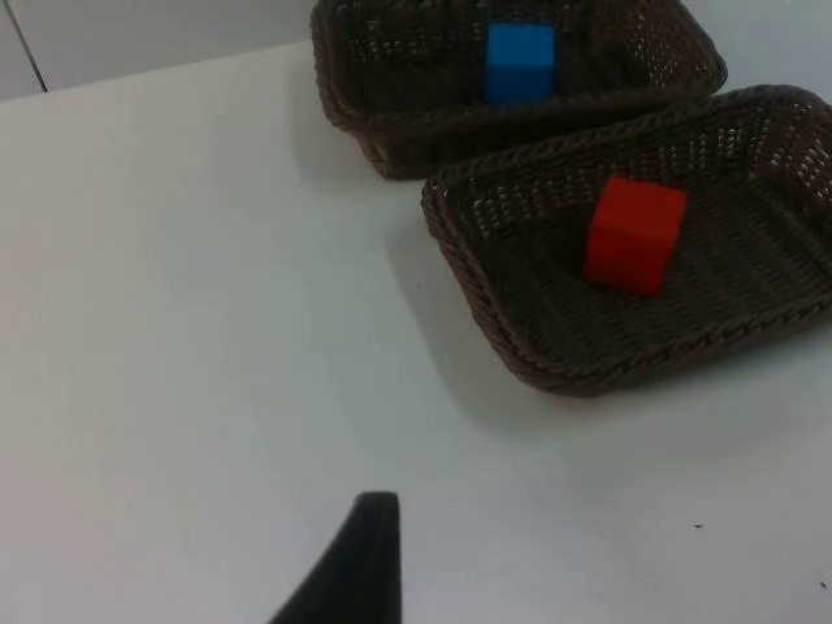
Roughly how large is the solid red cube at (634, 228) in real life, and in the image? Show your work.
True size ≈ 6.8 cm
Endpoints: (619, 289), (647, 183)
Apparent size = √((647 − 619)² + (289 − 183)²) = 110 px
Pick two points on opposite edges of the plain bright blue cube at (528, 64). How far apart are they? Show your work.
True size ≈ 4.9 cm
Endpoints: (488, 64), (555, 64)
Apparent size = 555 − 488 = 67 px
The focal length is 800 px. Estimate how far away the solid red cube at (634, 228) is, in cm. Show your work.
Depth = focal length × true size / apparent size = 800 × 6.8 / 110 = 49.5 cm
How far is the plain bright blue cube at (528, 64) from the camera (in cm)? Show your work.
Depth = focal length × true size / apparent size = 800 × 4.9 / 67 = 58.5 cm
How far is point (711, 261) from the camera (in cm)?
53.0
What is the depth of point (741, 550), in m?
0.414
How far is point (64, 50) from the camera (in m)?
0.681
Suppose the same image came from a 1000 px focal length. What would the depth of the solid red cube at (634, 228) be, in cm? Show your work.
Depth = focal length × true size / apparent size = 1000 × 6.8 / 110 = 61.8 cm
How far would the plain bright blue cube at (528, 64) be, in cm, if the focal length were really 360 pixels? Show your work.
Depth = focal length × true size / apparent size = 360 × 4.9 / 67 = 26.3 cm
